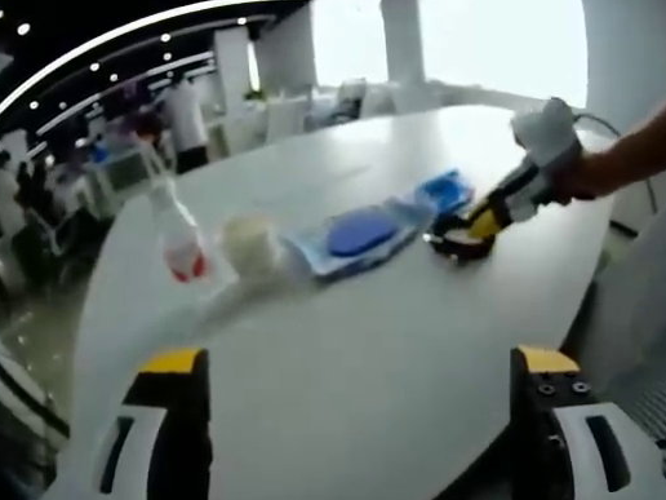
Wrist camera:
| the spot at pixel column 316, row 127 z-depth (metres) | 2.710 |
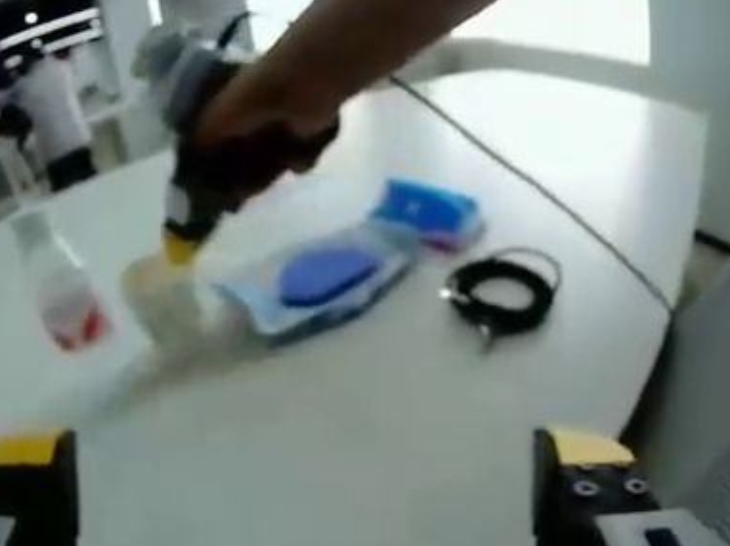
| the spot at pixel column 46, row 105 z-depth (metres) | 1.791 |
